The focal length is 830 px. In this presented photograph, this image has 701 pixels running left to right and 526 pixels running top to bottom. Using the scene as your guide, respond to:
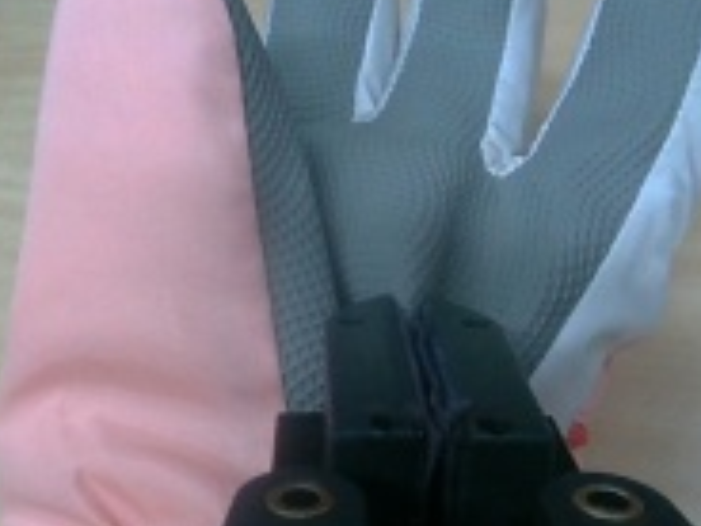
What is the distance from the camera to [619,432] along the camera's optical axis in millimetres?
177

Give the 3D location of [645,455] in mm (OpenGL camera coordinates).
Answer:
(62, -41, -173)

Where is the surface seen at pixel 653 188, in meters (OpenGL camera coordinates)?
(0.045, 0.011, -0.127)

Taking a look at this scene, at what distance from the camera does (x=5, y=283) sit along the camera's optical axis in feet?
0.78

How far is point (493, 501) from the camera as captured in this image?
7.6cm

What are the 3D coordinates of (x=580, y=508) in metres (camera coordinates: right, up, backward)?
(0.020, -0.021, -0.071)

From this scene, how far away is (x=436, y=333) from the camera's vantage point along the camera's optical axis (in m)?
0.10

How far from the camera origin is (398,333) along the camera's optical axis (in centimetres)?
9.7

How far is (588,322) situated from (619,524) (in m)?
0.06

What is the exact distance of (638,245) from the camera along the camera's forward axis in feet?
0.41

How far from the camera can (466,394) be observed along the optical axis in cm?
8.3

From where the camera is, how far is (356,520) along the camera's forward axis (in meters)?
0.07

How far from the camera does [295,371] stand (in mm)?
107
